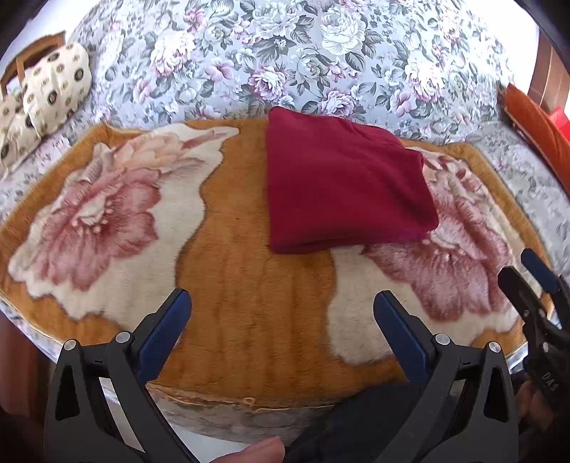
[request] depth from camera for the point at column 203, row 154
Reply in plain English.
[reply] The point at column 203, row 154 sits about 0.324 m away.
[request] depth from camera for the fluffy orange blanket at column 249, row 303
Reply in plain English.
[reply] The fluffy orange blanket at column 249, row 303 sits about 0.179 m away.
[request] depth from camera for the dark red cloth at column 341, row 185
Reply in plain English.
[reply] The dark red cloth at column 341, row 185 sits about 0.217 m away.
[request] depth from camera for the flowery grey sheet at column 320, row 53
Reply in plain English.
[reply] The flowery grey sheet at column 320, row 53 sits about 0.349 m away.
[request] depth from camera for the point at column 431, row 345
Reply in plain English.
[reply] The point at column 431, row 345 sits about 0.060 m away.
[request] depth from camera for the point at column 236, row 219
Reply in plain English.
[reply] The point at column 236, row 219 sits about 0.236 m away.
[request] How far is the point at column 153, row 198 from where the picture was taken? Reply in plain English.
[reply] I'd estimate 0.250 m.
